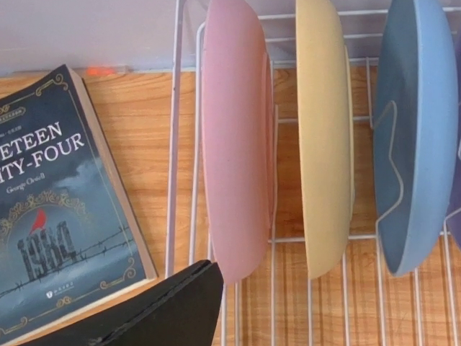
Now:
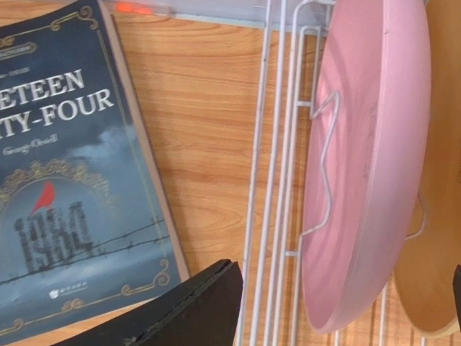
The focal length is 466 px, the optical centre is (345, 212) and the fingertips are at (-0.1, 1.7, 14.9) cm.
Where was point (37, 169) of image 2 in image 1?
[31, 201]
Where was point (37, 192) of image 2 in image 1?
[33, 217]
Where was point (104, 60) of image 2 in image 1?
[75, 112]
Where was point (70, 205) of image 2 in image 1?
[57, 225]
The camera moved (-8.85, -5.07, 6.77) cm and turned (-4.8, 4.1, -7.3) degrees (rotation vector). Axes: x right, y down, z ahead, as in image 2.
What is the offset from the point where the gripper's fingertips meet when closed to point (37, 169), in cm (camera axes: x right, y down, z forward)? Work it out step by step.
Same point in image 1: (31, 201)
Lens distortion: small
Corrected for the turn = (31, 201) rotated by (4.8, -4.1, 7.3) degrees = (-16, 116)
Parallax in x = -16 - 37 = -53 px
Pixels from centre = -16 - 345 = -361 px
Depth = (focal length * move right - pixels from centre * move ahead) / parallax = (466 * (-8.85) - (-361) * 6.77) / (-53) = (-4124.1 - (-2443.97)) / (-53) = -1680.13 / (-53) = 31.7 cm
Right of the camera ~ -21.2 cm
Down from the camera ~ -2.9 cm
Offset = (right, down, depth) - fingertips = (-21.2, -2.9, 31.7) - (-0.1, 1.7, 14.9) = (-21.1, -4.6, 16.8) cm
Between the fingers? no
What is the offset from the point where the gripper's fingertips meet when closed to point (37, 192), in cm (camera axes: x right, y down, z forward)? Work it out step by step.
Same point in image 1: (33, 217)
Lens distortion: small
Corrected for the turn = (33, 217) rotated by (4.8, -4.1, 7.3) degrees = (-15, 133)
Parallax in y = 133 - 192 = -59 px
Pixels from centre = 133 - 212 = -79 px
Depth = (focal length * move down - pixels from centre * move ahead) / parallax = (466 * (-5.07) - (-79) * 6.77) / (-59) = (-2362.62 - (-534.83)) / (-59) = -1827.79 / (-59) = 31.0 cm
Right of the camera ~ -20.7 cm
Down from the camera ~ -1.4 cm
Offset = (right, down, depth) - fingertips = (-20.7, -1.4, 31.0) - (-0.1, 1.7, 14.9) = (-20.6, -3.1, 16.1) cm
Between the fingers? no
